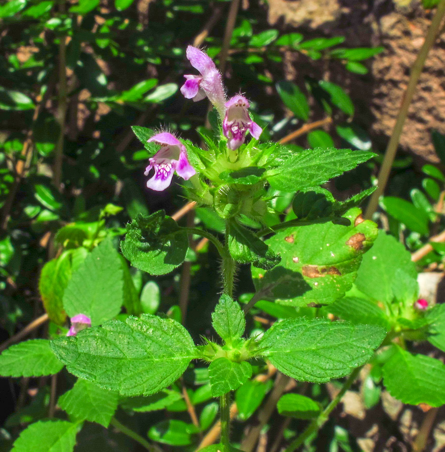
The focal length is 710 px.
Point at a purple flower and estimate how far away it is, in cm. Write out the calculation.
Location: (204, 80)
Edges: (189, 45), (221, 117)
Size in pixels = sqrt((221 - 189)^2 + (117 - 45)^2) = 79 px
Physical size ≈ 2.2 cm
Distance = focal length * physical size / size in pixels = 710 * 2.2 / 79 = 19.8 cm
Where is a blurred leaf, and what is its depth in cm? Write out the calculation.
Location: (406, 214)
Edges: (383, 197), (429, 229)
Size in pixels = sqrt((429 - 383)^2 + (229 - 197)^2) = 56 px
Physical size ≈ 2.4 cm
Distance = focal length * physical size / size in pixels = 710 * 2.4 / 56 = 30.4 cm
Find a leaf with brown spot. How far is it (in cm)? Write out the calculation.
Location: (316, 261)
Edges: (263, 293), (376, 226)
Size in pixels = sqrt((376 - 263)^2 + (293 - 226)^2) = 131 px
Physical size ≈ 4.0 cm
Distance = focal length * physical size / size in pixels = 710 * 4.0 / 131 = 21.7 cm
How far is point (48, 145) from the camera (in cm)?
28.9
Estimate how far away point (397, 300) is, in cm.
24.0
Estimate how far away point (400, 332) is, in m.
0.235
